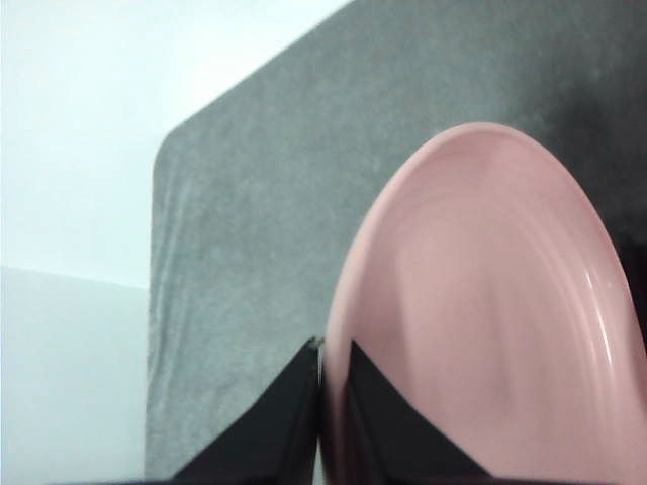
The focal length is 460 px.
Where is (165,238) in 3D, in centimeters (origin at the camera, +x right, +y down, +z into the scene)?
(-23.6, -0.6, 65.4)

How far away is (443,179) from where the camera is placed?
17.5 cm

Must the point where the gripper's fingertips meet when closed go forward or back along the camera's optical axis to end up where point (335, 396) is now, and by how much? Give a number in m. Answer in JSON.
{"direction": "back", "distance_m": 0.023}

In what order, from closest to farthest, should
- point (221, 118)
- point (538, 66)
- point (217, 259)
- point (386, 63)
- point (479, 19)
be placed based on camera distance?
point (538, 66) → point (479, 19) → point (386, 63) → point (217, 259) → point (221, 118)

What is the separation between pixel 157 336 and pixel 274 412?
0.576 m

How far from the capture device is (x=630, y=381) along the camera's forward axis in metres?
0.221

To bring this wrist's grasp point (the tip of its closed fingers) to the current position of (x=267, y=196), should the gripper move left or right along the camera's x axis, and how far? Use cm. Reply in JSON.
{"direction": "left", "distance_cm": 7.6}

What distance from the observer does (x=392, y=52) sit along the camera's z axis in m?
0.465

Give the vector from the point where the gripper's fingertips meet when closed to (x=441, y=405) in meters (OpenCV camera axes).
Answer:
(0.041, 0.032, 0.051)

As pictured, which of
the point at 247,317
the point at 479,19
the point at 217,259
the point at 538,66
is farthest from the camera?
the point at 217,259

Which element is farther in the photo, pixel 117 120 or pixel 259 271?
pixel 117 120

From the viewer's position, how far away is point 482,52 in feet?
1.309

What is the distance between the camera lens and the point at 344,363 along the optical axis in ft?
0.337

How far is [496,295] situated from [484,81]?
258 millimetres

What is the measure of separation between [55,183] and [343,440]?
2.777 feet

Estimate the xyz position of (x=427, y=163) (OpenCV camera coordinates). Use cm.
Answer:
(3.3, -2.8, 15.9)

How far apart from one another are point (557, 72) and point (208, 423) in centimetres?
47.7

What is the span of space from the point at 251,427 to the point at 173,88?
2.036 ft

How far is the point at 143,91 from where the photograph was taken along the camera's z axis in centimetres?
61.7

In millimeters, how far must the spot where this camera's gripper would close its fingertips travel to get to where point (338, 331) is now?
20

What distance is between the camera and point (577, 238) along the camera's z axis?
21.5cm

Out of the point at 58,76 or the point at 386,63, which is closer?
the point at 386,63

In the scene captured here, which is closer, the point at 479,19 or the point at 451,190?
the point at 451,190

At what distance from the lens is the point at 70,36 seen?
0.523 meters

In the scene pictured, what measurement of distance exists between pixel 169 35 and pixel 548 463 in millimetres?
553

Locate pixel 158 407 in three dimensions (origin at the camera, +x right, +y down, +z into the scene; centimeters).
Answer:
(-21.5, 20.4, 57.2)

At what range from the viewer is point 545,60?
0.360 m
